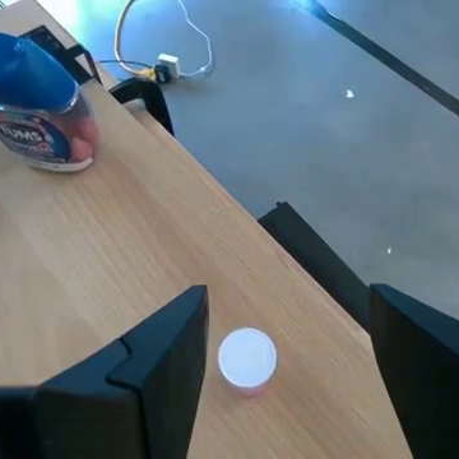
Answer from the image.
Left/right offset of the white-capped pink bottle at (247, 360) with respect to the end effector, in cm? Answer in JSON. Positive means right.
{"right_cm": -1.4}

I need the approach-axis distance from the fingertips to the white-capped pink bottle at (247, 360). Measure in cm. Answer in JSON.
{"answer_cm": 5.7}

